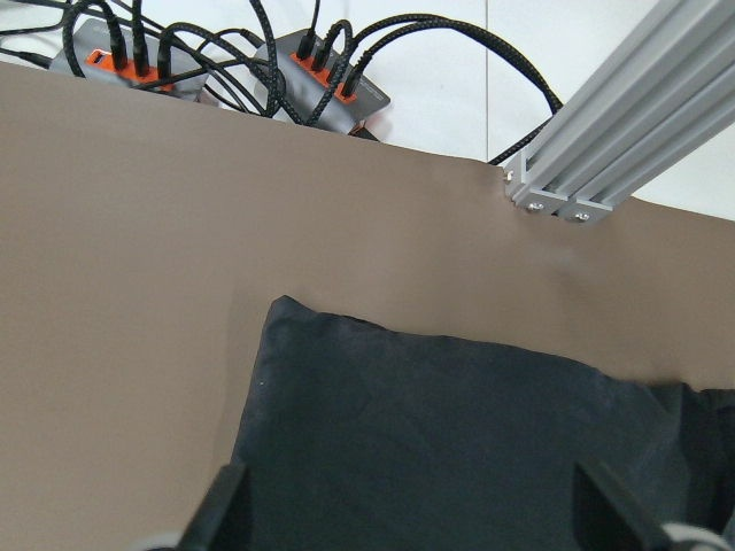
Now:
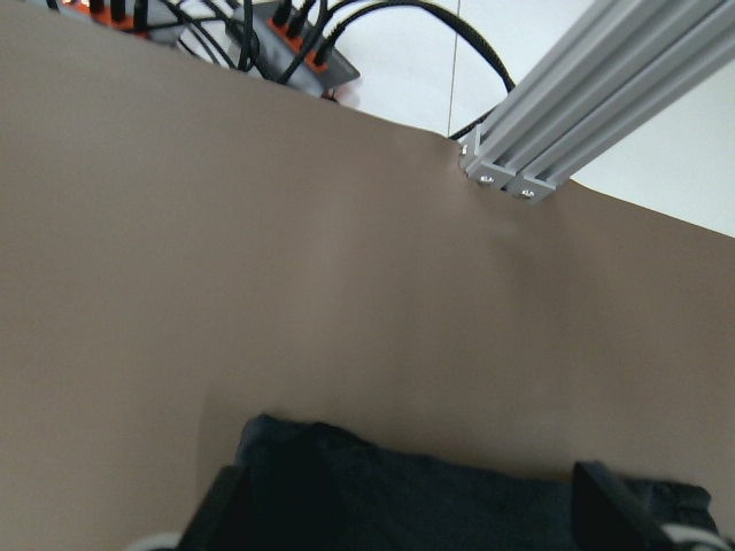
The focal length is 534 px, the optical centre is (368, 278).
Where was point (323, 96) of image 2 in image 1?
[354, 130]
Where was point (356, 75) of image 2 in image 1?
[387, 101]
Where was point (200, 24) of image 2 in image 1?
[223, 69]
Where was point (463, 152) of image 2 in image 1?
[508, 178]
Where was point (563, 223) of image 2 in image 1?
[622, 243]
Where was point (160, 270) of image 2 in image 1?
[200, 338]
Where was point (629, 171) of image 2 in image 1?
[685, 173]
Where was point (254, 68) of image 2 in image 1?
[282, 109]
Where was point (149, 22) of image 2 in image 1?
[173, 72]
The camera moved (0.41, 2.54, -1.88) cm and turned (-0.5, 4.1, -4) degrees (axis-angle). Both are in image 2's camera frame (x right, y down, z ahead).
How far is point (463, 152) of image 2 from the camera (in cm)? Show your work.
Match in image 1: (508, 178)
Lens distortion: small
Corrected for the turn = (508, 178) rotated by (0.5, -4.1, 4) degrees = (475, 183)
Shift in y = 183 − 152 = 31 px
Pixels from centre = 183 − 278 = -95 px
Depth = (focal length × move down − pixels from centre × move ahead) / shift = (534 × 2.54 − (-95) × (-1.88)) / 31 = (1356.36 − 178.6) / 31 = 1177.76 / 31 = 38.0 cm
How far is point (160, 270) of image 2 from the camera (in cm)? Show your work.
Match in image 1: (200, 338)
Lens distortion: small
Corrected for the turn = (200, 338) rotated by (0.5, -4.1, 4) degrees = (153, 321)
Shift in y = 321 − 270 = 51 px
Pixels from centre = 321 − 278 = 43 px
Depth = (focal length × move down − pixels from centre × move ahead) / shift = (534 × 2.54 − 43 × (-1.88)) / 51 = (1356.36 − (-80.84)) / 51 = 1437.2 / 51 = 28.2 cm
